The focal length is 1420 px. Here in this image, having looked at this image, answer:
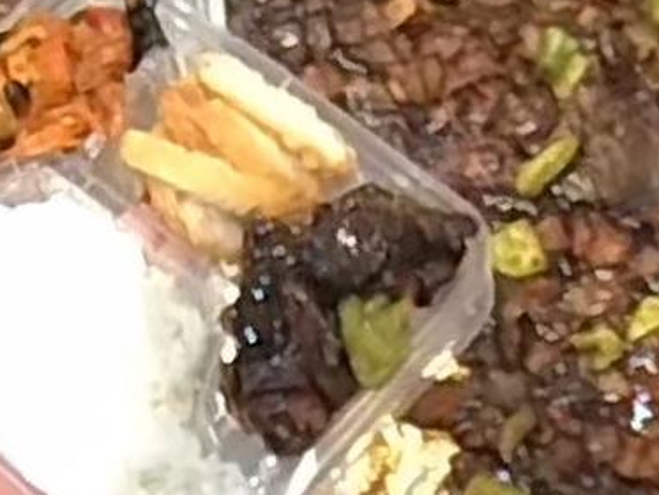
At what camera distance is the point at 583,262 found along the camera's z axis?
0.766 m

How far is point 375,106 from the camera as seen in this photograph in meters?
0.776

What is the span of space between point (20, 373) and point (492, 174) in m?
0.358

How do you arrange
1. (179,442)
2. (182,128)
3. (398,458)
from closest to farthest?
(179,442)
(182,128)
(398,458)

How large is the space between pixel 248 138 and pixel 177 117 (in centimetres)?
3.3

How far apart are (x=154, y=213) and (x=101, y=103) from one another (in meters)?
0.044

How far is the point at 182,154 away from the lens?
49.0 cm

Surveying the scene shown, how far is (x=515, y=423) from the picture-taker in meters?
0.731

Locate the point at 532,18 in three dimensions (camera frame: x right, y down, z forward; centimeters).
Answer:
(10.7, -12.2, 78.6)

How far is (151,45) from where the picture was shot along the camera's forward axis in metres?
0.515

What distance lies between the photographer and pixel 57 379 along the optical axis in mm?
474

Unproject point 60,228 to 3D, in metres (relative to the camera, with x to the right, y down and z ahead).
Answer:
(-0.094, -0.007, 0.492)

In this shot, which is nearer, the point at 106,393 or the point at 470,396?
the point at 106,393

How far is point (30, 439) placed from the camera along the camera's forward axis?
0.466m

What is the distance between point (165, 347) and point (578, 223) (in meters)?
0.354

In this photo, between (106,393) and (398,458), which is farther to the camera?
(398,458)

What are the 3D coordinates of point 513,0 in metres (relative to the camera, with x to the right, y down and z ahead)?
(0.097, -0.133, 0.789)

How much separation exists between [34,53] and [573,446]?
361 mm

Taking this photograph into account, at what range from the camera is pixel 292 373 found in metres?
0.460

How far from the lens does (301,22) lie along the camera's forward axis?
2.564 feet

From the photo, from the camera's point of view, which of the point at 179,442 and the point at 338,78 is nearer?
the point at 179,442

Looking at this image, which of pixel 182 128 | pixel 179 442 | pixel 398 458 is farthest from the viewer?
pixel 398 458

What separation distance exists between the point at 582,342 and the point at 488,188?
0.306ft
